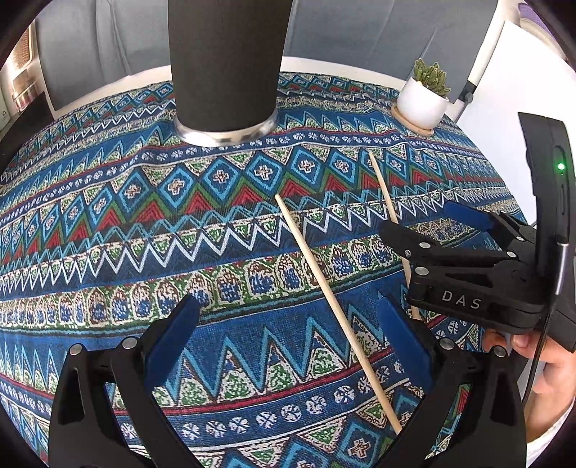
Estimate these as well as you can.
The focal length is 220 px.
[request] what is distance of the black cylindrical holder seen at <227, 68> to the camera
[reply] Around 131 mm
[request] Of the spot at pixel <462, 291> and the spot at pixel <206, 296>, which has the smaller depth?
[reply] The spot at pixel <462, 291>
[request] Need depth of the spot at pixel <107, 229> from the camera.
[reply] Around 127 mm
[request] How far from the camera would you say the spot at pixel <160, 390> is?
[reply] Around 85 mm
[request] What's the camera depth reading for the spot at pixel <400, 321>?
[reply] Around 83 mm
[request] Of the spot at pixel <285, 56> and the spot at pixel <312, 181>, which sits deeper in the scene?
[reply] The spot at pixel <285, 56>
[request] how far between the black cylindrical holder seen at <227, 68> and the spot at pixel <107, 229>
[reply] Around 153 mm
